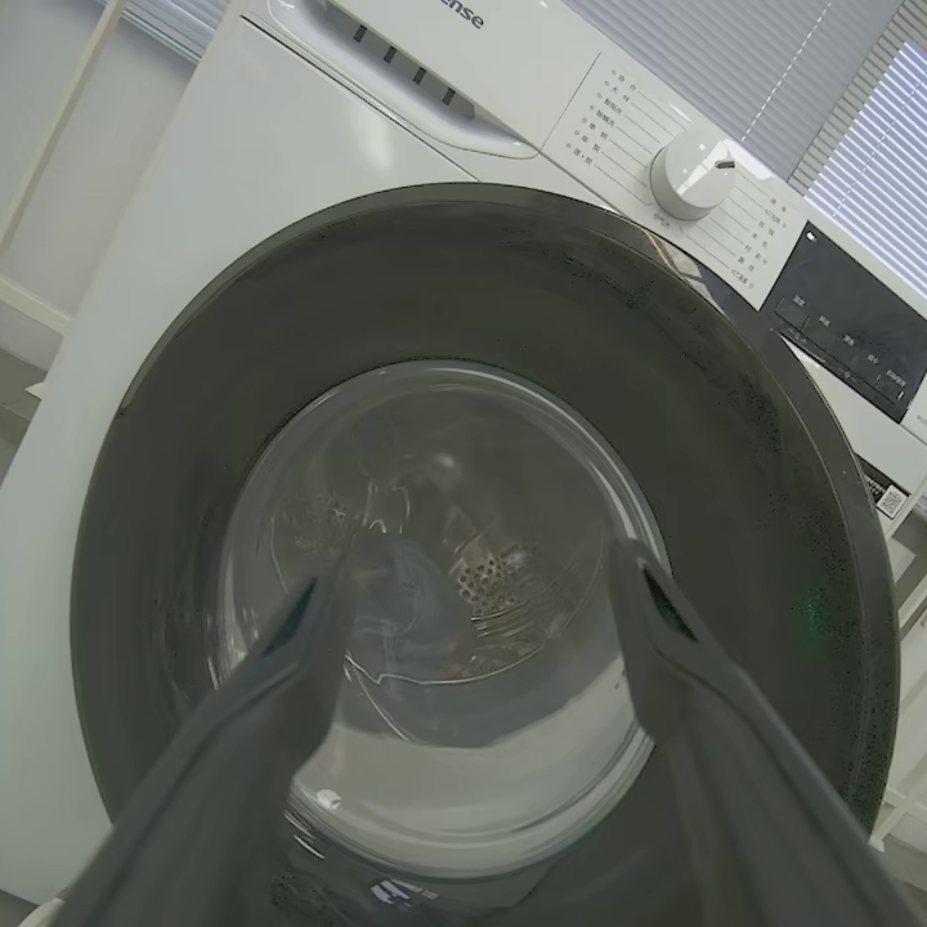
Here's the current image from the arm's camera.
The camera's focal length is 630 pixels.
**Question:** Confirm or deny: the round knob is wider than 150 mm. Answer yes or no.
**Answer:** no

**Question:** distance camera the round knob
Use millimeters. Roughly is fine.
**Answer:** 415

